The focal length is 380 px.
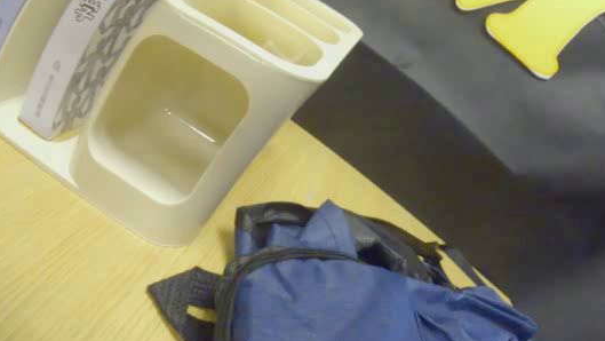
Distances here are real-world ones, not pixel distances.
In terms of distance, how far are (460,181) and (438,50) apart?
259mm

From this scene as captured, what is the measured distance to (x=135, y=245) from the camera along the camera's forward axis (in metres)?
0.21

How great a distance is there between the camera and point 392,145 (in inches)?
24.93

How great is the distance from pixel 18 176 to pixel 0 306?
103mm

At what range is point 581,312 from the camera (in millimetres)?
578

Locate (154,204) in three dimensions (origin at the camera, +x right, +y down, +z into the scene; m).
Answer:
(-0.085, 0.018, 0.207)

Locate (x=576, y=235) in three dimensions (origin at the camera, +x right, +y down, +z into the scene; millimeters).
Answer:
(520, 98, 570)

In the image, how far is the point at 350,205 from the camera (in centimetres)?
48.2

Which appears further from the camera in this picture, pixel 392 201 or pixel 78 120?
pixel 392 201

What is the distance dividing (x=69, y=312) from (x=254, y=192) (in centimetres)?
21.7

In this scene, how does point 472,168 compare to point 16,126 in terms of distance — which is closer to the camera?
point 16,126

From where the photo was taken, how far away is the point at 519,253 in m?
0.62

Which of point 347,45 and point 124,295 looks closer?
point 124,295

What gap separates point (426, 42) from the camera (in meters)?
0.58

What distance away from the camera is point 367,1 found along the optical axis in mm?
586

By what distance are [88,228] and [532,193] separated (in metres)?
0.66

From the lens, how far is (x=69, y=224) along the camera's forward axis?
187 mm

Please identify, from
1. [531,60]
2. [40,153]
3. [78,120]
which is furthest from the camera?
[531,60]

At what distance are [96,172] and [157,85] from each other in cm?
7.4

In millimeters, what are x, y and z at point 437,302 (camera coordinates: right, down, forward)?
(107, 112, 263)

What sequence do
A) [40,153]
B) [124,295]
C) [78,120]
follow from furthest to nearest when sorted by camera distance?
[78,120]
[40,153]
[124,295]

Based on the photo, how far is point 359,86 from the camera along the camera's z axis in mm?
619

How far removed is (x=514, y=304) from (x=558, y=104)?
1.532 feet
